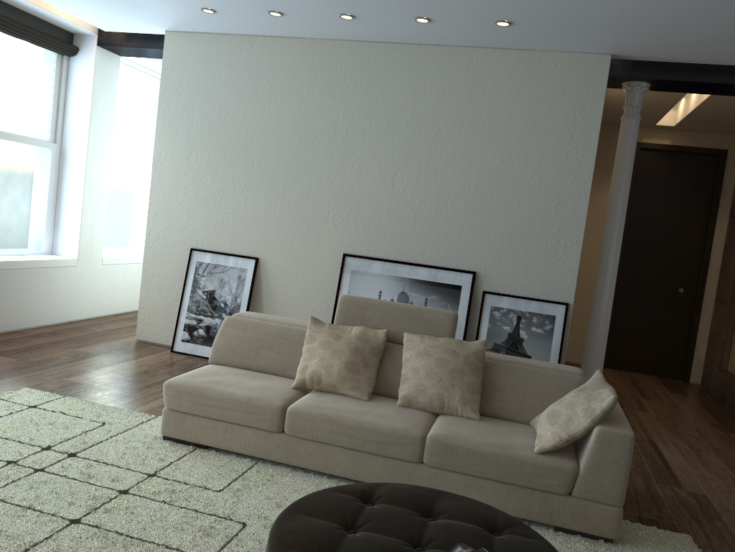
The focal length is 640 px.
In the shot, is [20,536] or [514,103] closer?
[20,536]

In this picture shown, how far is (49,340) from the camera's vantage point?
586 cm

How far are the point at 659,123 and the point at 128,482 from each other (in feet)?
22.8

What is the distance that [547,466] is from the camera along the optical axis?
317cm

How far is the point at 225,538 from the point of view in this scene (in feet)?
8.93

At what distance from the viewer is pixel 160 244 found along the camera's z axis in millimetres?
6163

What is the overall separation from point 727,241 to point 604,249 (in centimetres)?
288

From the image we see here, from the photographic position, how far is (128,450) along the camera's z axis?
353 centimetres

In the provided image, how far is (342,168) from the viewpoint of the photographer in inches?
223

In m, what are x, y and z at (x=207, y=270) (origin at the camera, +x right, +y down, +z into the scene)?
(-1.50, -0.05, 5.99)

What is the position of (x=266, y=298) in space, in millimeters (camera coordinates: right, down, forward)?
(-936, 210, 5907)

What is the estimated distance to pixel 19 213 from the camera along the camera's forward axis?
20.8 ft

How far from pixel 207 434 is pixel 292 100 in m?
3.26

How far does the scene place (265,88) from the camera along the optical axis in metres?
5.81

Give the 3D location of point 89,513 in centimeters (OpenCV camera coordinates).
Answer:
(-122, 104, 279)

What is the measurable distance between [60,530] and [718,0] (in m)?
4.45

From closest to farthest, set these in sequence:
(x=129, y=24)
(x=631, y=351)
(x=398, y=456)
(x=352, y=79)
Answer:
(x=398, y=456), (x=352, y=79), (x=129, y=24), (x=631, y=351)

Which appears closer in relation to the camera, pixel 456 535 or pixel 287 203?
pixel 456 535

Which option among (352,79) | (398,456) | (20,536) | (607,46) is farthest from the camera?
(352,79)

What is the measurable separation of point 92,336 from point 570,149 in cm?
476

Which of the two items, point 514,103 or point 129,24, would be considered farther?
point 129,24

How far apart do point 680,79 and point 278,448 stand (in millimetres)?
4311

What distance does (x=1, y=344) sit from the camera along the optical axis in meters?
5.50
